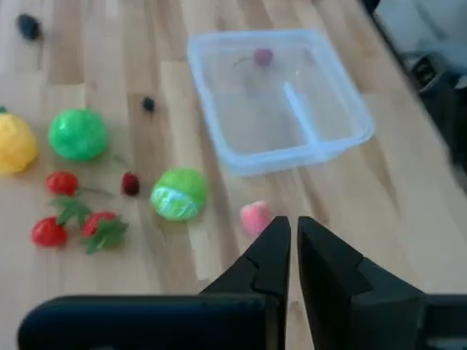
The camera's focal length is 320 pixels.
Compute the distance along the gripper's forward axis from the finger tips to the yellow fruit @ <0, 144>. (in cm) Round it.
About 17 cm.
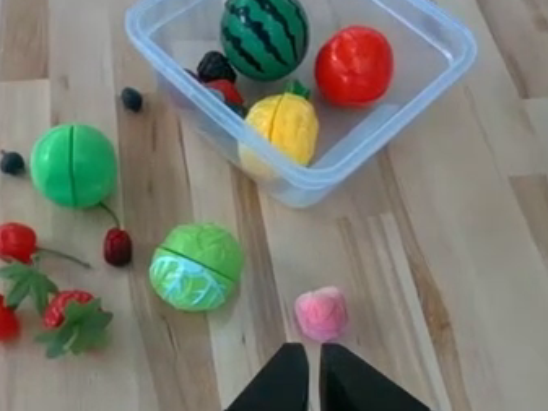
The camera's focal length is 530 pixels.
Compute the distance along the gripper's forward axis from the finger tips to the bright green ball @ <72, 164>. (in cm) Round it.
About 21 cm.
